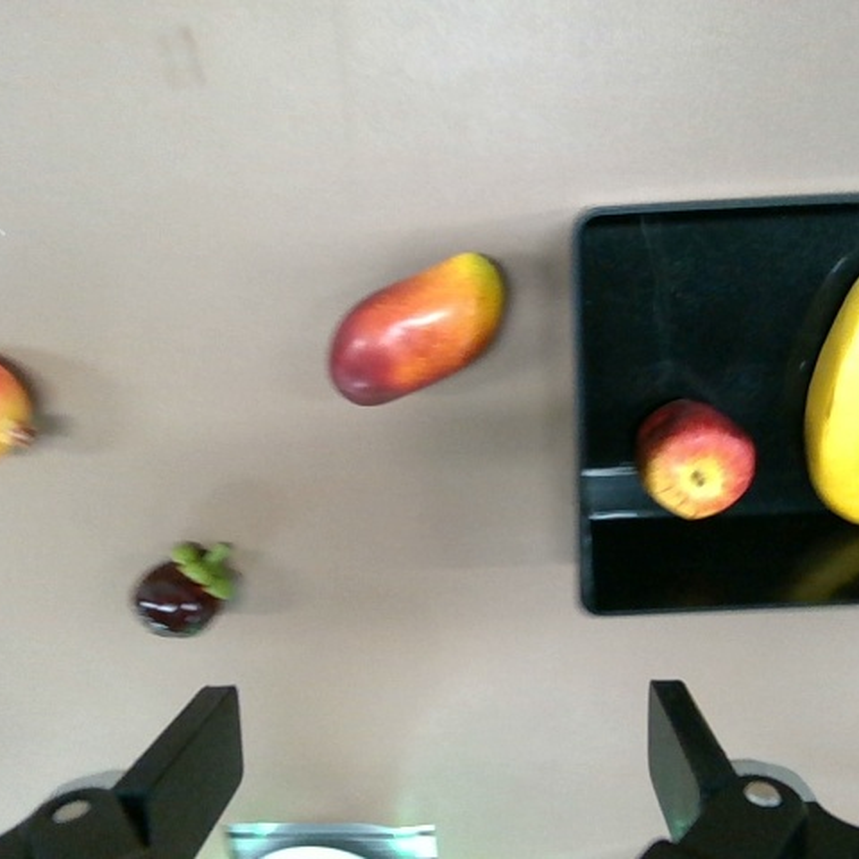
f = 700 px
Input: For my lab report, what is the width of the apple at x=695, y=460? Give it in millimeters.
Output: The span of the apple at x=695, y=460 from edge to edge is 76 mm.
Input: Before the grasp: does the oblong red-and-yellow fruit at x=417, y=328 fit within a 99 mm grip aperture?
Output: Yes.
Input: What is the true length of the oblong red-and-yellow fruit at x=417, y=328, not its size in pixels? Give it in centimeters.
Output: The maximum extent of the oblong red-and-yellow fruit at x=417, y=328 is roughly 11.9 cm.
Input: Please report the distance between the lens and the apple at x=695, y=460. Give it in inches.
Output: The range from the camera to the apple at x=695, y=460 is 16.7 in.
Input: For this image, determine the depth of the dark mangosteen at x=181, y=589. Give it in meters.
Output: The dark mangosteen at x=181, y=589 sits 0.494 m from the camera.
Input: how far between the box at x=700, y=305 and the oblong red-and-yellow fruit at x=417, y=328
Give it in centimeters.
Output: The vector from the box at x=700, y=305 to the oblong red-and-yellow fruit at x=417, y=328 has a length of 18.5 cm.
